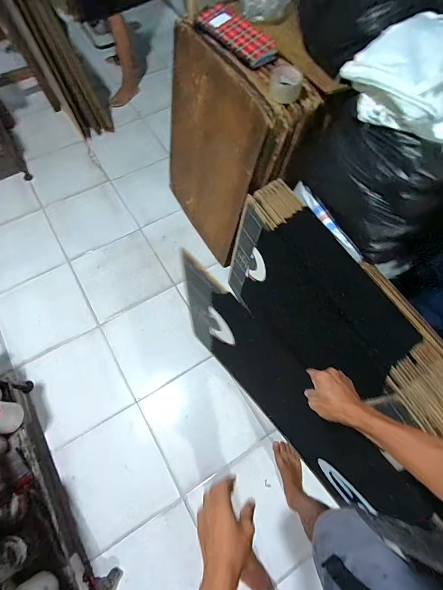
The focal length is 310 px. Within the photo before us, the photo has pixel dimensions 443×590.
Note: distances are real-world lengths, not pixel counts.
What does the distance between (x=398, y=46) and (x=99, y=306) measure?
1421mm

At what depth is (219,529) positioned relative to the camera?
431mm

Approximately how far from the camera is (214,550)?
41.5cm

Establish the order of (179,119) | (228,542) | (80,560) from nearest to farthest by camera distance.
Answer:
(228,542) → (80,560) → (179,119)

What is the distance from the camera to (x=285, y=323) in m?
1.064

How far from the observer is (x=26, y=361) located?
1368mm

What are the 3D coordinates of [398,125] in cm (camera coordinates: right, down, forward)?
(41.9, -40.2, 72.3)

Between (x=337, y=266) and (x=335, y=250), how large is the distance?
51 millimetres

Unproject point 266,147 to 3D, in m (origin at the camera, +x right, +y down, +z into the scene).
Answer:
(0.145, -0.478, 0.990)

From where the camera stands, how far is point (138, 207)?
1790 mm

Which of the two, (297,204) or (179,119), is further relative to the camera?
(179,119)

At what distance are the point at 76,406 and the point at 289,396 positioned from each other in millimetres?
941

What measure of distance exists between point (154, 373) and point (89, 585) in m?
0.744

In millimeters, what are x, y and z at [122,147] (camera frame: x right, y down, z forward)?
(-662, -991, 2052)

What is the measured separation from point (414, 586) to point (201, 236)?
1459 mm

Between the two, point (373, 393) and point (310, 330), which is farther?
point (310, 330)

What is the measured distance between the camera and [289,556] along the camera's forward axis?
109.6cm

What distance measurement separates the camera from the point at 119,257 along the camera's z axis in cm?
157.9

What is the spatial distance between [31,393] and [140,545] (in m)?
0.747

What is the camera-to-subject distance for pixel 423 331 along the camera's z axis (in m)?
0.809

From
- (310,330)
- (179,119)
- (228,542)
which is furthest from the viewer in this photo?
(179,119)

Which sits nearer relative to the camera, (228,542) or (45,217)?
(228,542)

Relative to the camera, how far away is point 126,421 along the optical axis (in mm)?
1298
